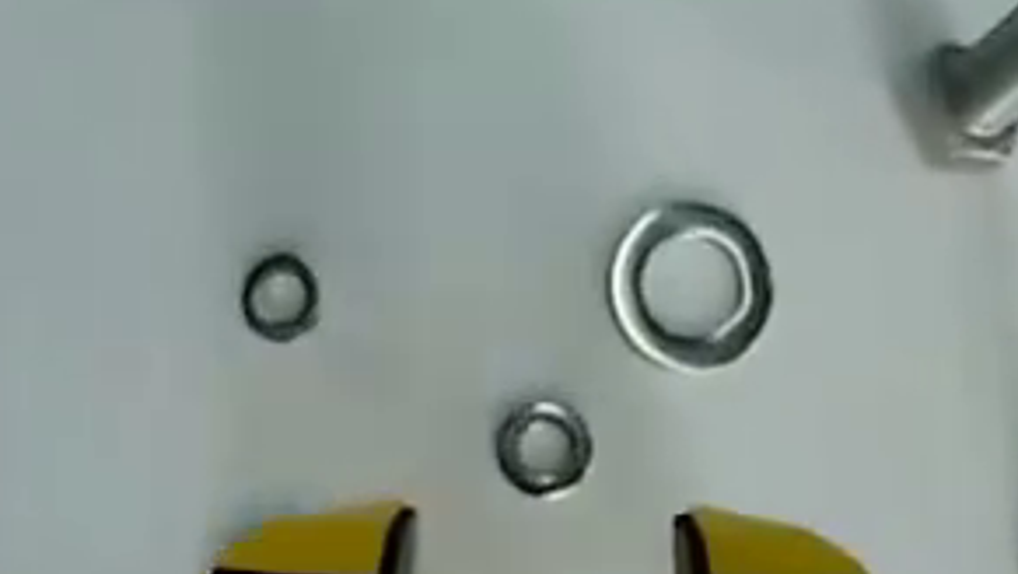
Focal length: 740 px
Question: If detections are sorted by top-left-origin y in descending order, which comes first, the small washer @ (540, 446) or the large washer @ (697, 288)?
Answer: the small washer

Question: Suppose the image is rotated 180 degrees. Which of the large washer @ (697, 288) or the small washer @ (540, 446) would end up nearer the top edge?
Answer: the small washer

